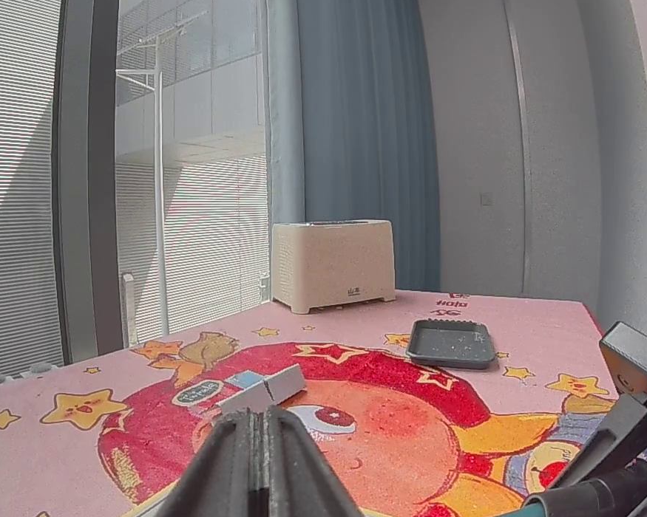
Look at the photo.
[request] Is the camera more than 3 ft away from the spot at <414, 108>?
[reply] yes
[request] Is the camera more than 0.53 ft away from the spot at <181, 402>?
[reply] yes
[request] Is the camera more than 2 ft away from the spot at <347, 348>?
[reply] no
